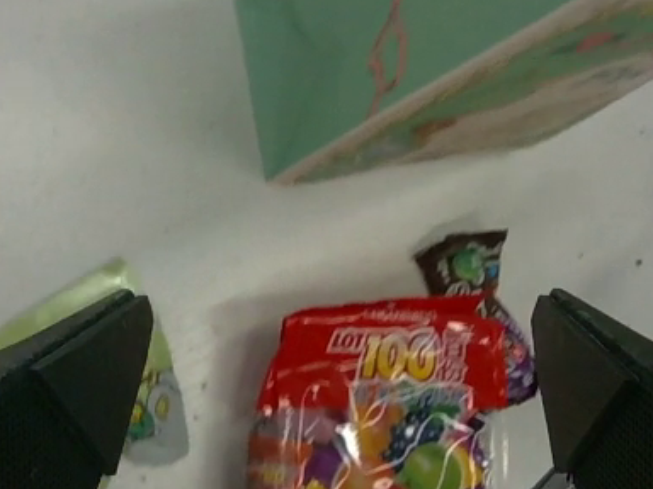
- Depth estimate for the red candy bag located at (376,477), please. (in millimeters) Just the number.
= 330
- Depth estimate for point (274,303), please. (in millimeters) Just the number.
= 367
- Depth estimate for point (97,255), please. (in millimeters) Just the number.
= 318
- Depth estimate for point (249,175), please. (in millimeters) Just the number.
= 364
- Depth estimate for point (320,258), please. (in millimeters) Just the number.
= 385
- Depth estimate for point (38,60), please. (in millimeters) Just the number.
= 311
